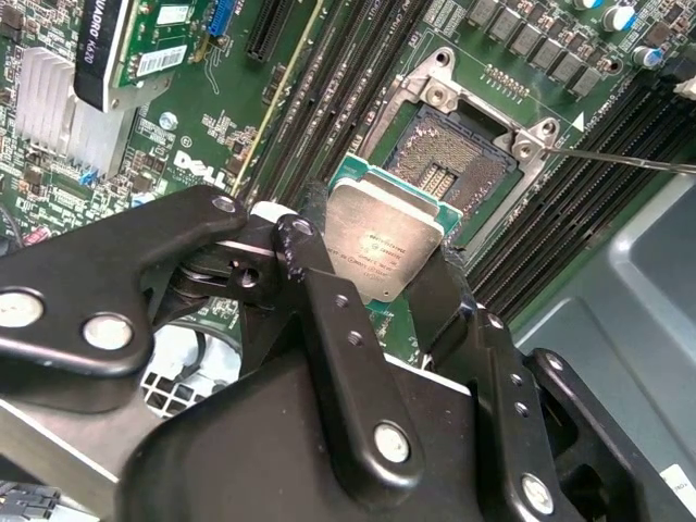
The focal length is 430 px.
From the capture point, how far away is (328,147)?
19.5cm

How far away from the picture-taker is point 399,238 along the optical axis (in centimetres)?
14.6

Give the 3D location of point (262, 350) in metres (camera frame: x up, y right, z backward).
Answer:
(-0.021, -0.019, -0.098)

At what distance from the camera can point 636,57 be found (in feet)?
0.554

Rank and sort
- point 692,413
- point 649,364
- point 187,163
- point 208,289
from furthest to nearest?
point 187,163, point 649,364, point 692,413, point 208,289

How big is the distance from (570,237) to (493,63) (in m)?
0.094

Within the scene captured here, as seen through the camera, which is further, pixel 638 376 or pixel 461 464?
pixel 638 376

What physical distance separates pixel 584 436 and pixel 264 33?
17.1 cm

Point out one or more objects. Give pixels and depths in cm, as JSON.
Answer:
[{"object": "cpu", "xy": [383, 240], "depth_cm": 14.7}]

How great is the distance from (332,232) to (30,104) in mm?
150

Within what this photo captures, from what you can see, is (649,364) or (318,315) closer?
(318,315)

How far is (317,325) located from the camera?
79 mm

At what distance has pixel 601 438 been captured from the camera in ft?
0.306

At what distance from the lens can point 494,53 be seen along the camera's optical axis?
0.173 metres

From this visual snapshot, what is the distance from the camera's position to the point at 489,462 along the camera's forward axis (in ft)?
0.239

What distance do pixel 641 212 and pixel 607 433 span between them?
15.0 cm

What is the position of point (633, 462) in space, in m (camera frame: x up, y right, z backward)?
(-0.043, 0.060, -0.089)

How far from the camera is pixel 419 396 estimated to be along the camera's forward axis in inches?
3.33
